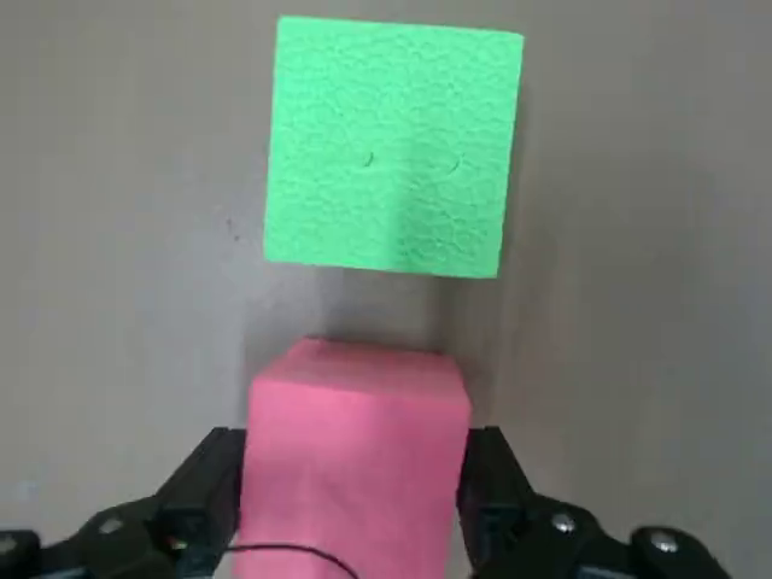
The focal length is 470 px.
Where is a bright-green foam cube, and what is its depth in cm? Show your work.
Pixel: (392, 152)
Edges: (380, 270), (401, 25)
Apparent size = √((401 - 380)² + (270 - 25)²) = 246 px
Actual size ≈ 6.0 cm
Depth = focal length × actual size / apparent size = 470 × 6.0 / 246 = 11.5 cm
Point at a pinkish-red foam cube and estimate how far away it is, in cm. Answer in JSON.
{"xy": [357, 446], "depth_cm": 12.2}
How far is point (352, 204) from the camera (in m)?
0.116
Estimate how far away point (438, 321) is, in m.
0.179
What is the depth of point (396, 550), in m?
0.124
